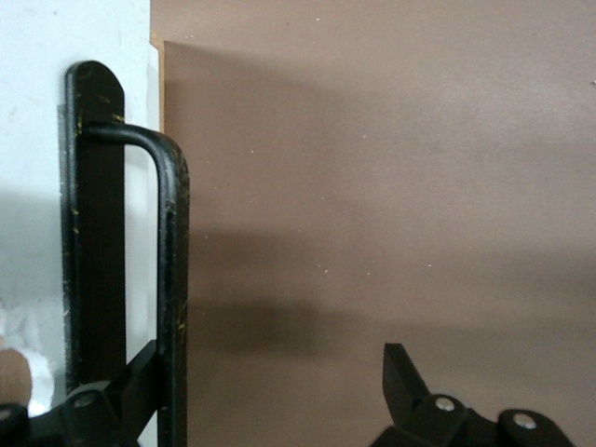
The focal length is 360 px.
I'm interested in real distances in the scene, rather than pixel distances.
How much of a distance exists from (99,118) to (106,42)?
1.27 inches

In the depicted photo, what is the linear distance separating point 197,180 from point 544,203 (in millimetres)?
258

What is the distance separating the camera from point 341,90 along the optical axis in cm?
26.6

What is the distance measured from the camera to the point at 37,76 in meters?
0.12

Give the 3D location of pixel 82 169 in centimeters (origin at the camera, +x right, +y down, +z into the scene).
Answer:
(-8.0, -2.1, 13.0)

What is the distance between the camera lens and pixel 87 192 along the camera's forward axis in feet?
0.43

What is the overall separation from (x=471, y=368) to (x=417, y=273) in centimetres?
8.4

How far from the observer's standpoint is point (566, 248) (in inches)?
10.13

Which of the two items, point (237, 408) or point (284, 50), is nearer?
point (284, 50)

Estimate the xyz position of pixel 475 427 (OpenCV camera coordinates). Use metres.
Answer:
(0.050, 0.057, 0.102)

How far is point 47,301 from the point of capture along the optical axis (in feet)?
0.41

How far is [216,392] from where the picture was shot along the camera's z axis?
0.30 meters

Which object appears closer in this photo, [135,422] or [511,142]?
[135,422]

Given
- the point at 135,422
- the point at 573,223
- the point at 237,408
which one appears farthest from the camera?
the point at 237,408

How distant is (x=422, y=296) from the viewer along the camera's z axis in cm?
27.3

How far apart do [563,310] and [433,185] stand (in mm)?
132

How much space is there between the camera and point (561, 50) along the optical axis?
0.807 ft

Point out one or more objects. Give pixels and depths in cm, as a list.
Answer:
- black handle [172,280]: 12.4 cm
